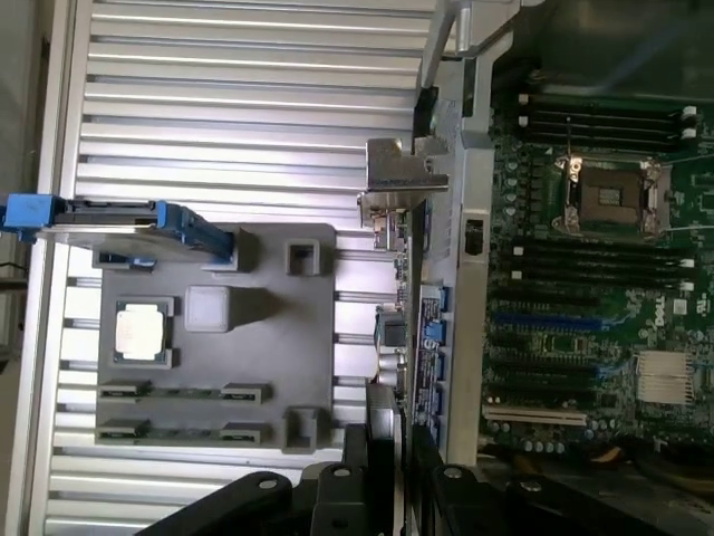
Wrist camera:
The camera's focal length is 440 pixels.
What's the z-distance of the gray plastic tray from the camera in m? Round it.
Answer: 0.41m.
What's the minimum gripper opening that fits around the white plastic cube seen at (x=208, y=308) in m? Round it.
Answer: 0.03m.
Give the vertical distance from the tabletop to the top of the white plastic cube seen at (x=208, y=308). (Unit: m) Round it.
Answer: 0.15m.
